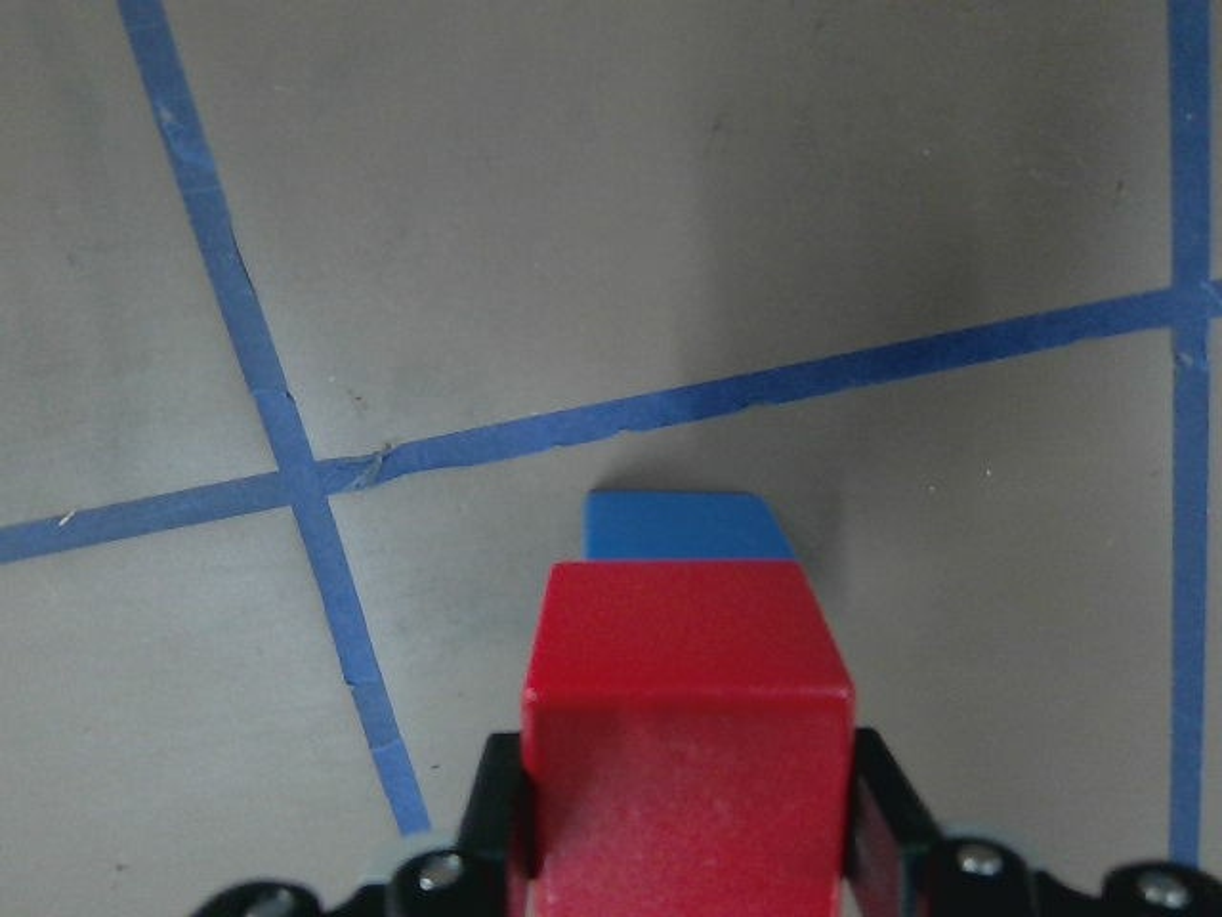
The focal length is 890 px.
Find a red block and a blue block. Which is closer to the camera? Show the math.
Red block: pixel (690, 696), depth ≈ 13.8 cm
Blue block: pixel (631, 524), depth ≈ 21.8 cm
Depths: 13.8 < 21.8
Closer to the camera: red block
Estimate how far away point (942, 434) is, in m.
0.238
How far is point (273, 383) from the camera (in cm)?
22.8
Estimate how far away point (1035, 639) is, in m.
0.259
